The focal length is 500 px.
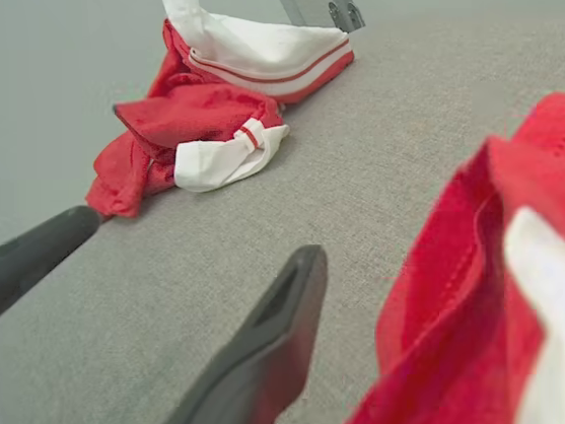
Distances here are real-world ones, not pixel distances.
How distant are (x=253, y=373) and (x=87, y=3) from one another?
34.20 inches

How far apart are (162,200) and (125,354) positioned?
146 millimetres

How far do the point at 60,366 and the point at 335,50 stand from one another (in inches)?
11.61

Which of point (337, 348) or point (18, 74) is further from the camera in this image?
point (18, 74)

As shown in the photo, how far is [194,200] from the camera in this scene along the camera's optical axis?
14.80 inches

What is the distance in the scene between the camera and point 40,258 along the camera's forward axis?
18.5 cm

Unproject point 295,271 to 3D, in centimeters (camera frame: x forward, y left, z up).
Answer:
(10.4, -0.3, -1.2)

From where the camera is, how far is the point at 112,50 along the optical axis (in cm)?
86.6

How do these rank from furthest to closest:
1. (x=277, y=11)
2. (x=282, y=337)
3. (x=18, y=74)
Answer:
(x=277, y=11) → (x=18, y=74) → (x=282, y=337)

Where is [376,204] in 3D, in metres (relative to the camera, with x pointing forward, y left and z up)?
(0.261, -0.049, 0.004)

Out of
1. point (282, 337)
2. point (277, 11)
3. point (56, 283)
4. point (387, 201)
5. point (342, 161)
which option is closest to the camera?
point (282, 337)

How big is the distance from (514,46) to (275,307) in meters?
0.307

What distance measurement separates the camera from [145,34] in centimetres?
88.4

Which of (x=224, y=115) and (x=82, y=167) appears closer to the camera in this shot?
(x=224, y=115)

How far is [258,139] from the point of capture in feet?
1.165

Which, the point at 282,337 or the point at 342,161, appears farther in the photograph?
the point at 342,161

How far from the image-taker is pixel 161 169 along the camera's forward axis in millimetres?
401

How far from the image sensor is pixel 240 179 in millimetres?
362

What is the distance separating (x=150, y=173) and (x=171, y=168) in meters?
0.021

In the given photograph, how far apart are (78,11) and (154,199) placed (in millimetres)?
542

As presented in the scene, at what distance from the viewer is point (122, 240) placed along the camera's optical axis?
0.389m

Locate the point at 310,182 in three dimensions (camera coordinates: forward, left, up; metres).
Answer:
(0.313, -0.018, 0.018)

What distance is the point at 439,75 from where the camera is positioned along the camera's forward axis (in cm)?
34.1
